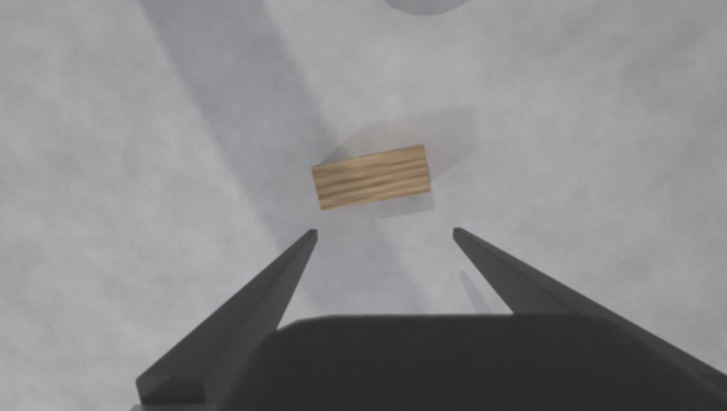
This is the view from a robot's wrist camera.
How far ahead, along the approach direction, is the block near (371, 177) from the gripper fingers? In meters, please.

Close to 0.06 m.

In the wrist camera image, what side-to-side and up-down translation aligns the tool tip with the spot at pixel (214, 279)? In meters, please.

Move 0.17 m to the left and 0.08 m down to align with the spot at pixel (214, 279).

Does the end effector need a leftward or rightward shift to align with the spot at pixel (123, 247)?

Left, I think.

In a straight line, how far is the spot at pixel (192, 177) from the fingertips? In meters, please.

Around 0.20 m to the spot at pixel (192, 177).

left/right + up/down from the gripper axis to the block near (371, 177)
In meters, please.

Move 0.01 m to the left and 0.03 m up to align with the block near (371, 177).

